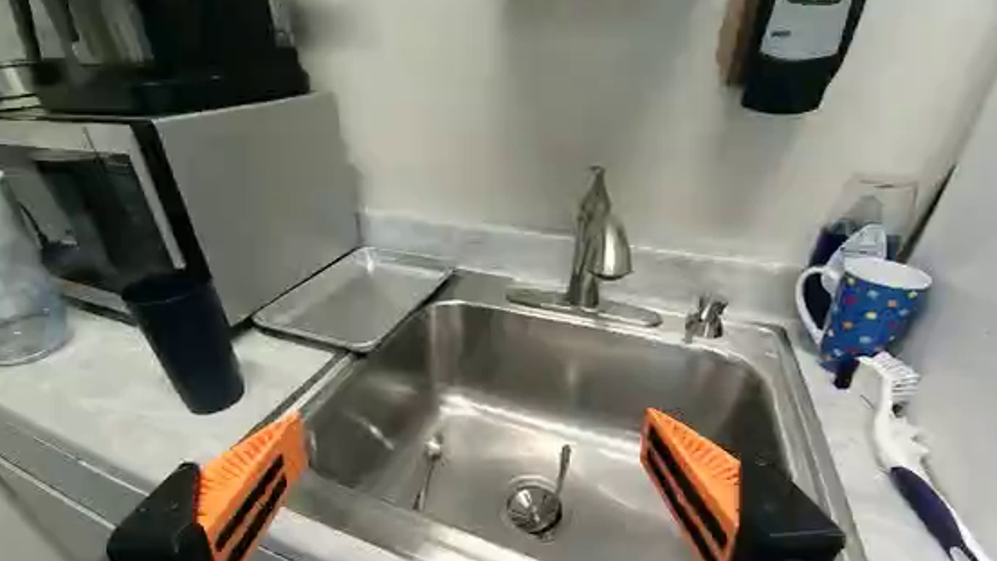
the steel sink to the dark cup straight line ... 551 mm
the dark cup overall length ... 180 mm
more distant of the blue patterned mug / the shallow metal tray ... the shallow metal tray
